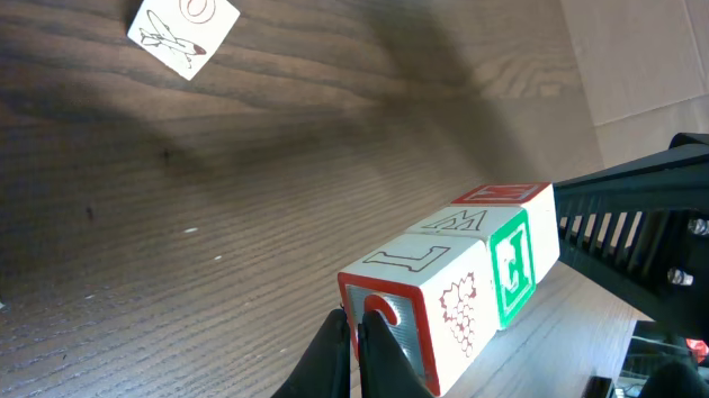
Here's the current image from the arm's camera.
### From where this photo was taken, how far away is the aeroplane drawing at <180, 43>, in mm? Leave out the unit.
155

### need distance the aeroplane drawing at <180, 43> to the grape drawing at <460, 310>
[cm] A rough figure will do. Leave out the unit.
15

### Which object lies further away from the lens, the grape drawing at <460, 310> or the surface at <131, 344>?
surface at <131, 344>

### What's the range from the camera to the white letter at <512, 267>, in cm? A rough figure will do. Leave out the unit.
11

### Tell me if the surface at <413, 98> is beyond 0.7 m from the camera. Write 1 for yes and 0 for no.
0

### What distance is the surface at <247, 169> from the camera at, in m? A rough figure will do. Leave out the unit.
0.19

